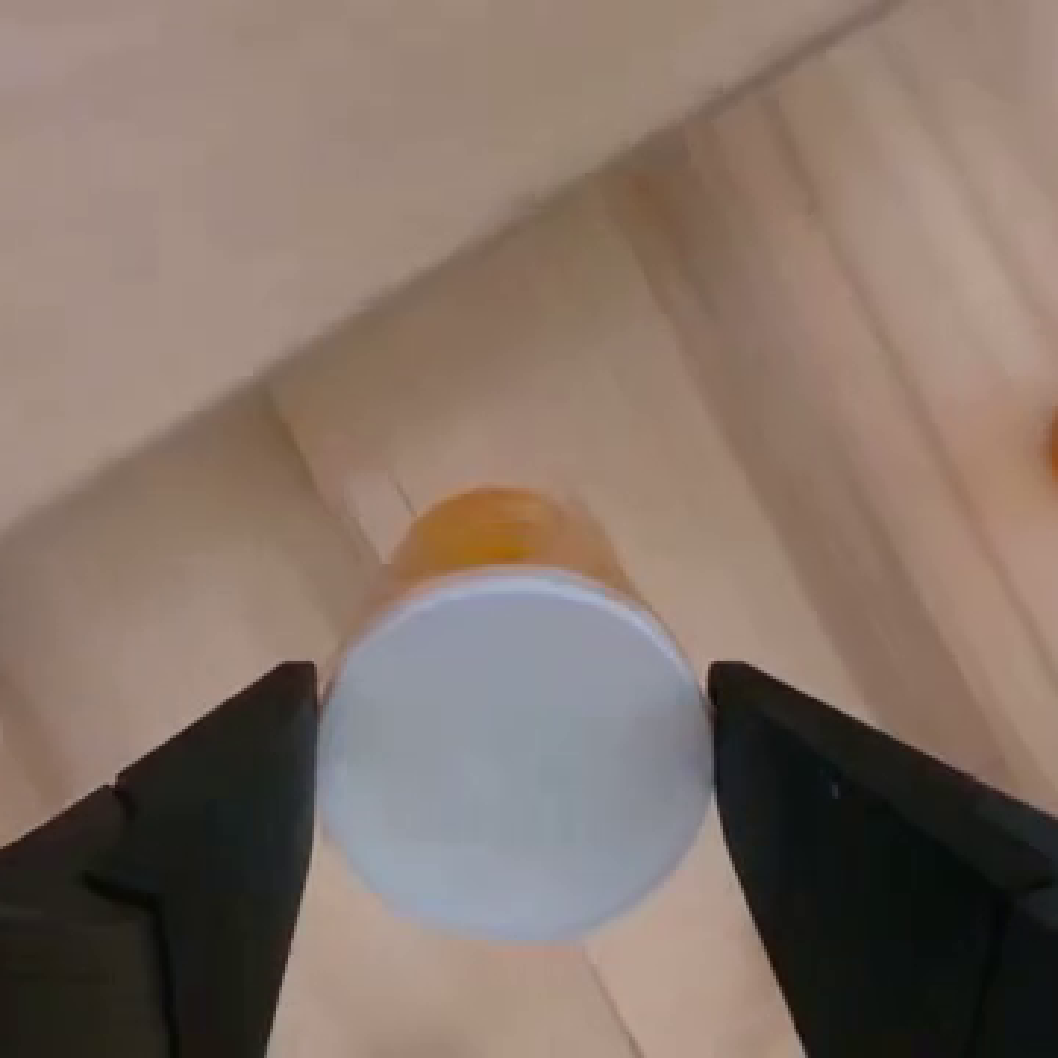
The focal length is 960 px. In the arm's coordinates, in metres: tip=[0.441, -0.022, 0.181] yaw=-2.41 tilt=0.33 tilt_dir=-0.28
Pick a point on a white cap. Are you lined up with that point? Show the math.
White cap: pixel (512, 756)
Going straight down, the gripper lands at: (524, 698)
Offset right in the picture ~ -0.001 m
Offset up in the picture ~ -0.007 m
Picture right, in the arm's axes = (cos(yaw), sin(yaw)) = (cos(-2.41), sin(-2.41)) = (-0.744, -0.668)
Picture up, in the arm's axes = (-sin(yaw), cos(yaw)) = (0.668, -0.744)
Move = offset right * picture right + offset up * picture up = -0.001 * (-0.744, -0.668) + (-0.007) * (0.668, -0.744) = (-0.004, 0.006) m
Goal = tip + move = (0.441, -0.022) + (-0.004, 0.006) = (0.437, -0.016) m
Distance to move = sqrt((-0.004)**2 + 0.006**2) = 0.007 m
Lined up (within 0.02 m)? 0.007 < 0.02, so yes
